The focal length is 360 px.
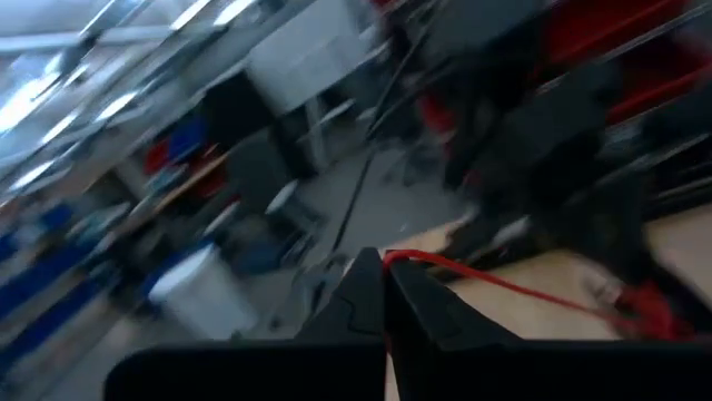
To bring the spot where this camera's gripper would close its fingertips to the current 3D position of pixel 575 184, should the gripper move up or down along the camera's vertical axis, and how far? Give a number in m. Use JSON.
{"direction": "up", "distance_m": 0.031}

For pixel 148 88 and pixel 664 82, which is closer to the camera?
pixel 664 82

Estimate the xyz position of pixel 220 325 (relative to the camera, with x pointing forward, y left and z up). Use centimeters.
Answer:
(241.6, 92.6, -82.3)

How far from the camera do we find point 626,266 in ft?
0.69

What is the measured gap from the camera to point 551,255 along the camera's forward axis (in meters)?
0.54

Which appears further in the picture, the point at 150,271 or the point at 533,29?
the point at 150,271

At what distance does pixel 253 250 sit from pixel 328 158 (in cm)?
246.2

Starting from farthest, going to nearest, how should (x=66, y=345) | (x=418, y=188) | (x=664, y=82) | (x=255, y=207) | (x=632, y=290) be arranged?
(x=66, y=345), (x=418, y=188), (x=255, y=207), (x=664, y=82), (x=632, y=290)

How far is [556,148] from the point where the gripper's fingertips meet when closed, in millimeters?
154

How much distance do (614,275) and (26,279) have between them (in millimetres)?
5748

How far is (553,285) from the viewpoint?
49.2 cm

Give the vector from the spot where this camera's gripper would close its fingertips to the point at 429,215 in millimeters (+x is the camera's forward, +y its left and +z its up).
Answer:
(2295, -468, -61)

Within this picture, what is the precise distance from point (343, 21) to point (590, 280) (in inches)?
155.60

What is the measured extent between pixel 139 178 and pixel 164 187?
145.6cm

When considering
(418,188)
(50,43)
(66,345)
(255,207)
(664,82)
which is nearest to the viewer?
(664,82)

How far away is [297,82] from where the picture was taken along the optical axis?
4117 millimetres

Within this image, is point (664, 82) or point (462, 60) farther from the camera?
point (664, 82)

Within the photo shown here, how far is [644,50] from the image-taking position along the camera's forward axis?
1.64m

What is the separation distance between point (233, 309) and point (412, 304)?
100.85 inches

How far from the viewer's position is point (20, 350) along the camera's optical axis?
416.9 cm

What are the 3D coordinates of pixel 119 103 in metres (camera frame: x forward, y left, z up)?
(4.581, 3.067, 1.290)

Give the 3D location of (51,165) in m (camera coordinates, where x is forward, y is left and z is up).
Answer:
(4.644, 3.999, 0.497)

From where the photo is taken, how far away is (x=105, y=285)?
11.226 ft

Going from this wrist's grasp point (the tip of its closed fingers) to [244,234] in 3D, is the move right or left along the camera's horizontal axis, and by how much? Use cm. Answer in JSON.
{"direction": "left", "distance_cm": 77.4}

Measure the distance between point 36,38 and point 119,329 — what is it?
303.7 centimetres

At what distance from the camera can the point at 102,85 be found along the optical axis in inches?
175.68

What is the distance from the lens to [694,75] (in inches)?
56.08
